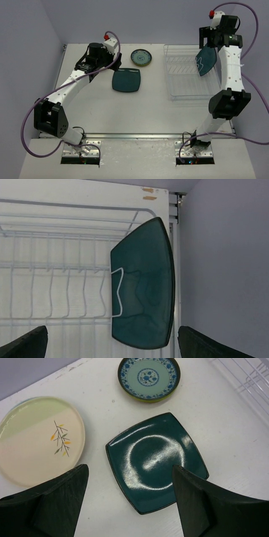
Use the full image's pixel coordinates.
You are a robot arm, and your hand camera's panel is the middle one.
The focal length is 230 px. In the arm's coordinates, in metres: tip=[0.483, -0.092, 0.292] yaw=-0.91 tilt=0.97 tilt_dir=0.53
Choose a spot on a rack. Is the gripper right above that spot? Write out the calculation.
Rack: pixel (51, 265)
Going straight down, the gripper lands at: (84, 325)
Gap right in the picture ≈ -0.065 m
Gap up in the picture ≈ 0.117 m
Picture right, in the arm's axes = (cos(yaw), sin(yaw)) = (cos(-0.91), sin(-0.91)) = (0.614, -0.790)
Picture up, in the arm's axes = (-sin(yaw), cos(yaw)) = (0.790, 0.614)
Move = gap right * picture right + gap up * picture up = -0.065 * (0.614, -0.790) + 0.117 * (0.790, 0.614) = (0.053, 0.123) m
Goal = tip + move = (0.483, -0.092) + (0.053, 0.123) = (0.536, 0.031) m
Distance to move = sqrt(0.053^2 + 0.123^2) = 0.134 m
Lined up (within 0.02 m)? 0.134 >= 0.02, so no
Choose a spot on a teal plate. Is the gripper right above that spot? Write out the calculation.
Teal plate: pixel (143, 285)
Going straight down, the gripper lands at: (84, 325)
Gap right in the picture ≈ 0.075 m
Gap up in the picture ≈ 0.057 m
Picture right, in the arm's axes = (cos(yaw), sin(yaw)) = (cos(-0.91), sin(-0.91)) = (0.614, -0.790)
Picture up, in the arm's axes = (-sin(yaw), cos(yaw)) = (0.790, 0.614)
Move = gap right * picture right + gap up * picture up = 0.075 * (0.614, -0.790) + 0.057 * (0.790, 0.614) = (0.091, -0.024) m
Goal = tip + move = (0.483, -0.092) + (0.091, -0.024) = (0.574, -0.116) m
Distance to move = sqrt(0.091^2 + (-0.024)^2) = 0.094 m
Lined up (within 0.02 m)? 0.094 >= 0.02, so no
